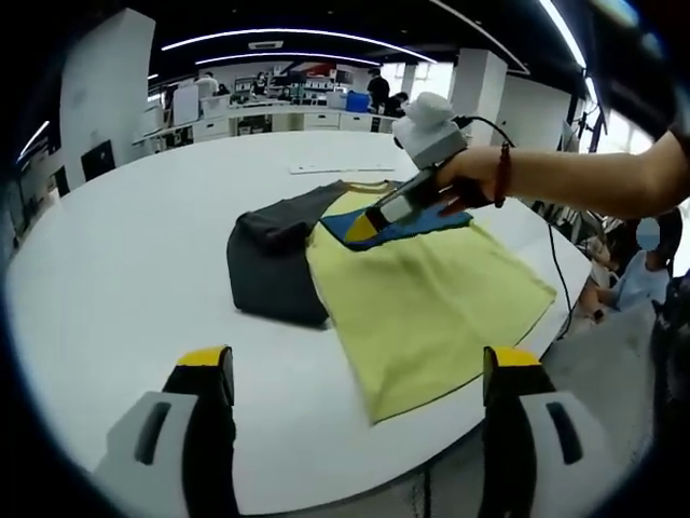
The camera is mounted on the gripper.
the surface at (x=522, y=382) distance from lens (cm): 6
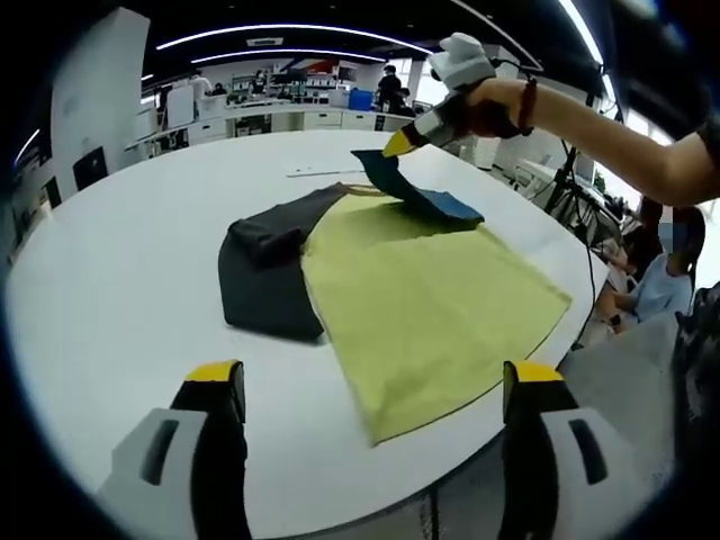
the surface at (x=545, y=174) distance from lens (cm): 165
